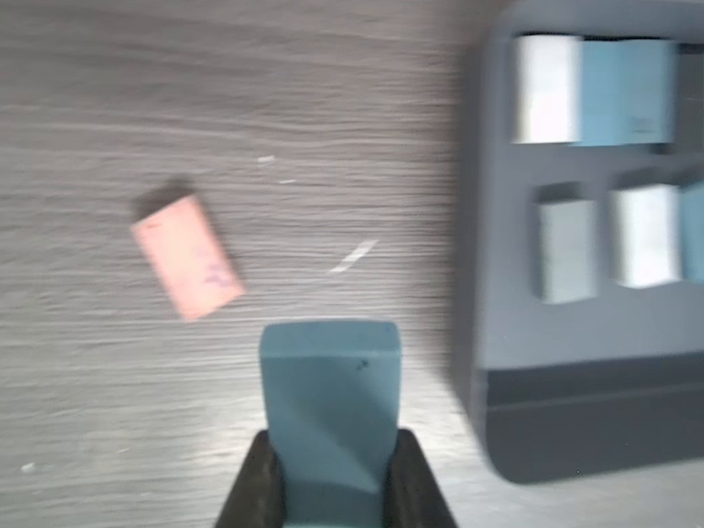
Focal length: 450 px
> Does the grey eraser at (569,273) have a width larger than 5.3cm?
no
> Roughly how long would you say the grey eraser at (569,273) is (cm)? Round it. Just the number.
5
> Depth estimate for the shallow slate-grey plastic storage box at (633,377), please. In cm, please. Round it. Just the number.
24
